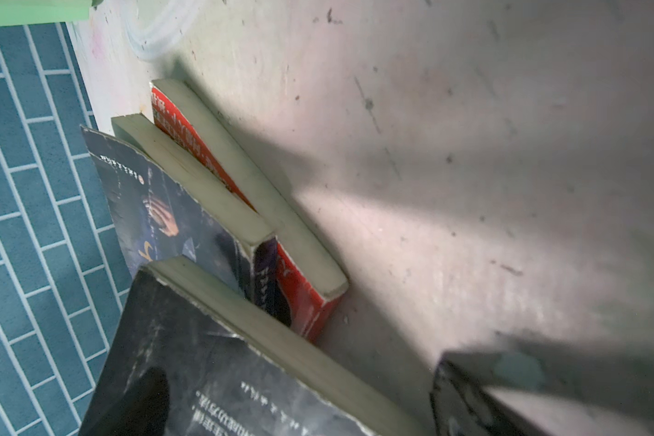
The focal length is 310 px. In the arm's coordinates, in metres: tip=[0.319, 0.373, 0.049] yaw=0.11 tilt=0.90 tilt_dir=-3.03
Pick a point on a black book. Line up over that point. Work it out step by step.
Black book: at (266, 404)
Spot straight below the gripper: (293, 378)
Gap right in the picture ~ 0.000 m
Gap up in the picture ~ -0.004 m
Picture right, in the arm's axes = (cos(yaw), sin(yaw)) = (cos(0.11), sin(0.11)) = (0.994, 0.110)
Picture up, in the arm's axes = (-sin(yaw), cos(yaw)) = (-0.110, 0.994)
Move = gap right * picture right + gap up * picture up = 0.000 * (0.994, 0.110) + (-0.004) * (-0.110, 0.994) = (0.000, -0.004) m
Goal = tip + move = (0.319, 0.373) + (0.000, -0.004) = (0.319, 0.369) m
Length of the move = sqrt(0.000**2 + (-0.004)**2) = 0.004 m
Lined up already (within 0.02 m)? 0.004 < 0.02, so yes
